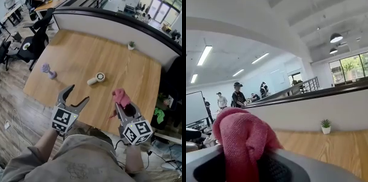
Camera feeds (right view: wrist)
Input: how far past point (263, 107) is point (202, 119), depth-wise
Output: 43.1 inches
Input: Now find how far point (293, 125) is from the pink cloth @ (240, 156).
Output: 28.4 inches
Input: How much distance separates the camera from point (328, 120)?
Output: 23.5 inches
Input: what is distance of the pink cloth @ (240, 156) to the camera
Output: 2.5 inches
